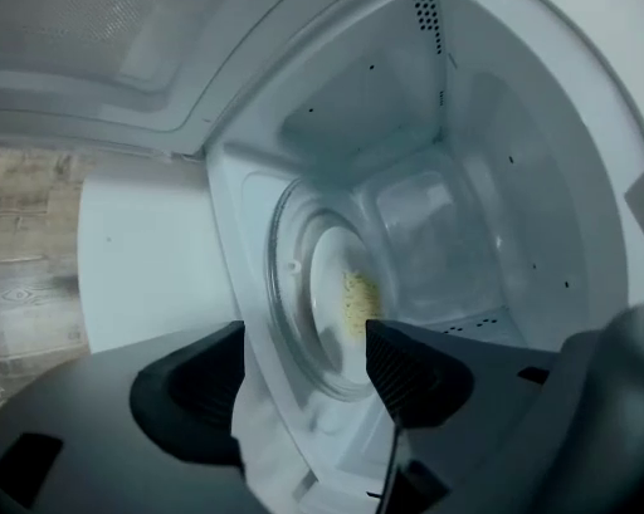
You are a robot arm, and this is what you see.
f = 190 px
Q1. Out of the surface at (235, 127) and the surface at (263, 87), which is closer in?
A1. The surface at (263, 87).

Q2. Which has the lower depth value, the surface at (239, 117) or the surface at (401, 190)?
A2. The surface at (239, 117).

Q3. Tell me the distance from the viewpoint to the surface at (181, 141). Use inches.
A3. ~4.0 inches.

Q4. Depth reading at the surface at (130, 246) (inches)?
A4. ~3.6 inches.

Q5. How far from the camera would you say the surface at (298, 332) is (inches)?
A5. ~5.3 inches.

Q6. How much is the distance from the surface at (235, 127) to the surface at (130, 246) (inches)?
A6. ~4.4 inches.

